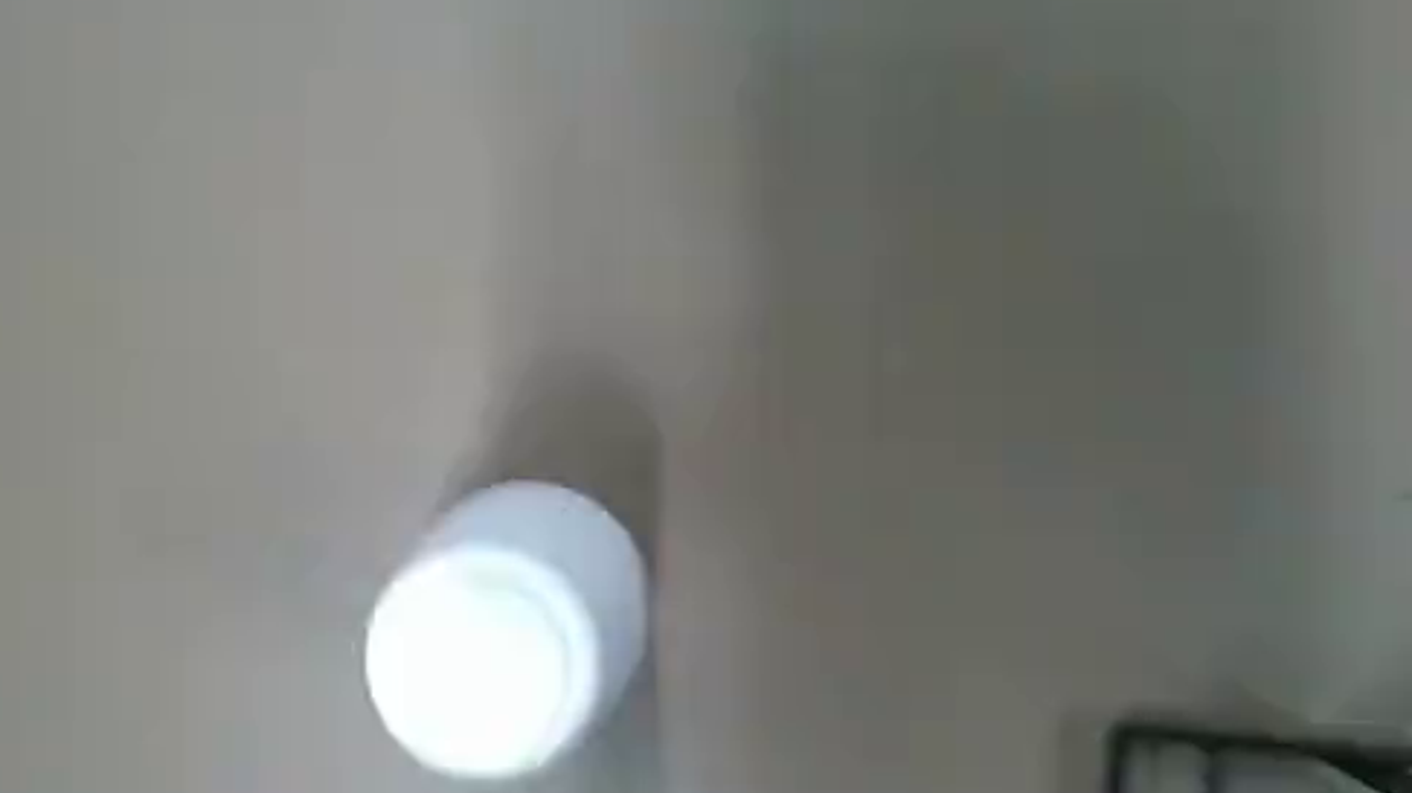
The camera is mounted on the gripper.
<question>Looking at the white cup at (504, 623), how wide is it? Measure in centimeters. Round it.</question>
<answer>6 cm</answer>
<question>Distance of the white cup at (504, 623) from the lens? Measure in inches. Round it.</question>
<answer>10 in</answer>
